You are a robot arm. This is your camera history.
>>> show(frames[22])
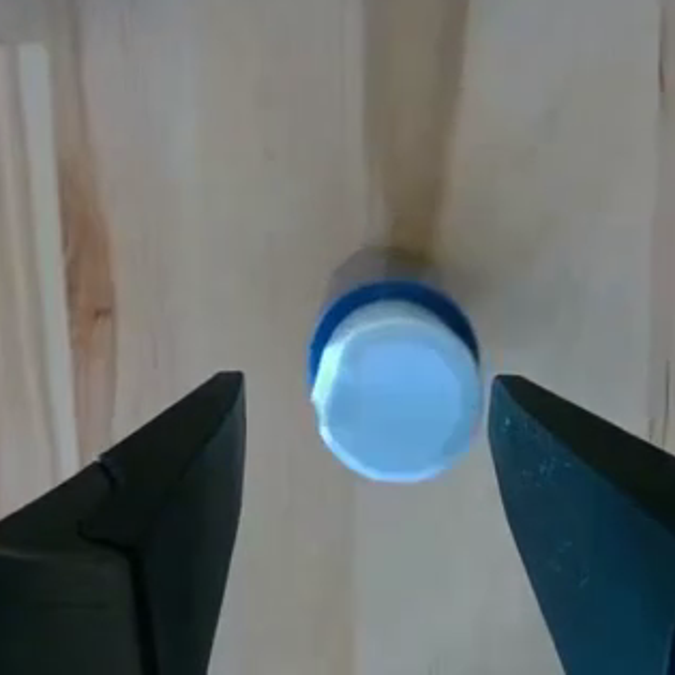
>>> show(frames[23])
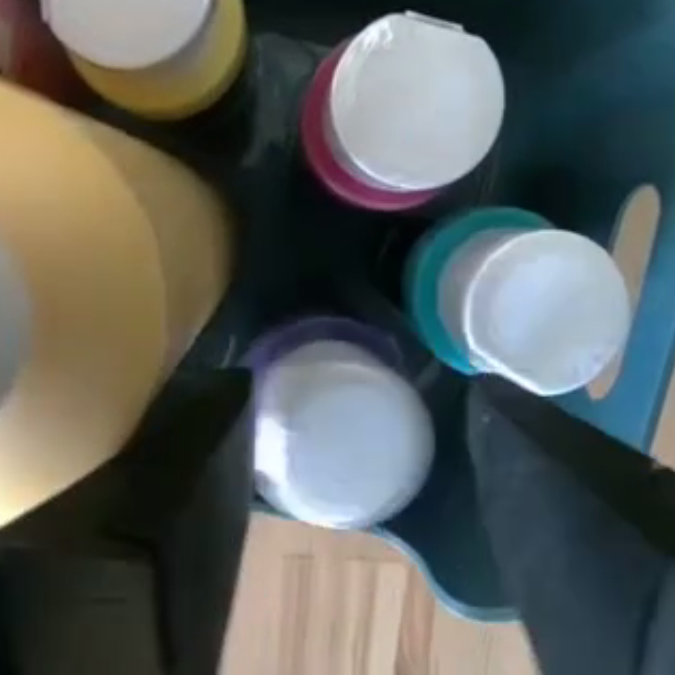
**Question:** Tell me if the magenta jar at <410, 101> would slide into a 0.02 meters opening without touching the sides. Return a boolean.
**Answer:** False

